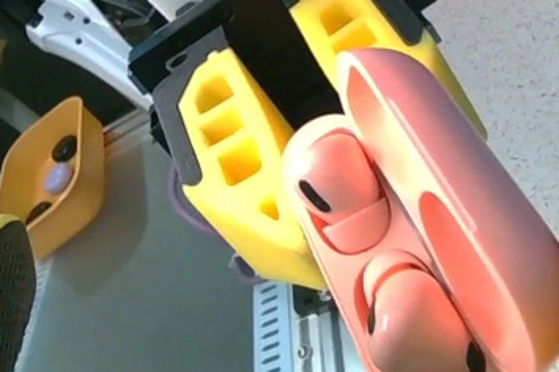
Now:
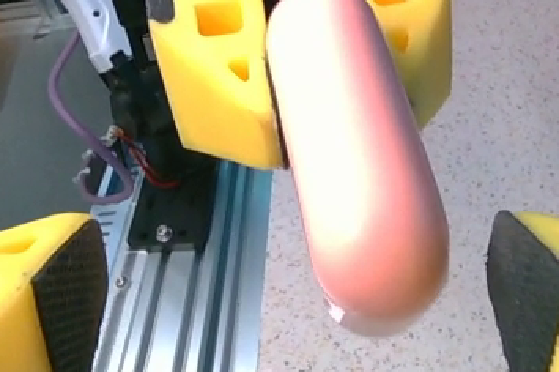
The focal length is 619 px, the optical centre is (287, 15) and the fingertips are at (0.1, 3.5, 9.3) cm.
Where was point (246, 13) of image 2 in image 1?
[262, 149]
